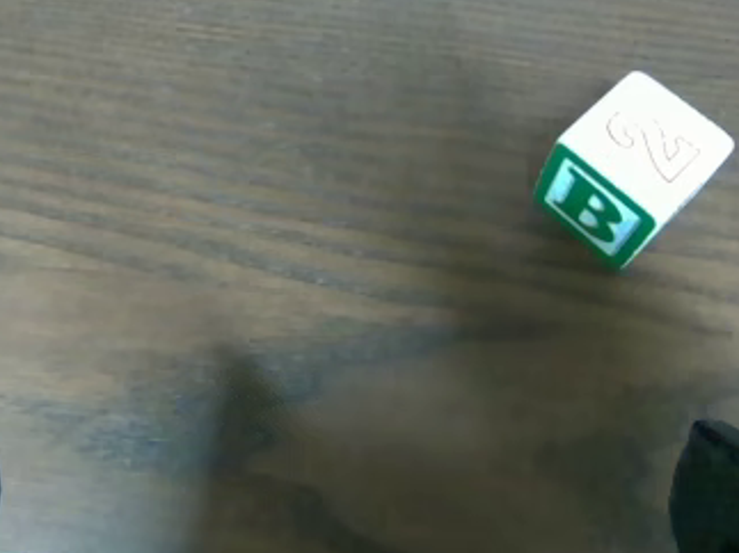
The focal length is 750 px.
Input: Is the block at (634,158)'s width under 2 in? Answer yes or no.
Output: Yes
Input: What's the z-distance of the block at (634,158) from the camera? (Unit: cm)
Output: The camera is 17.1 cm from the block at (634,158).
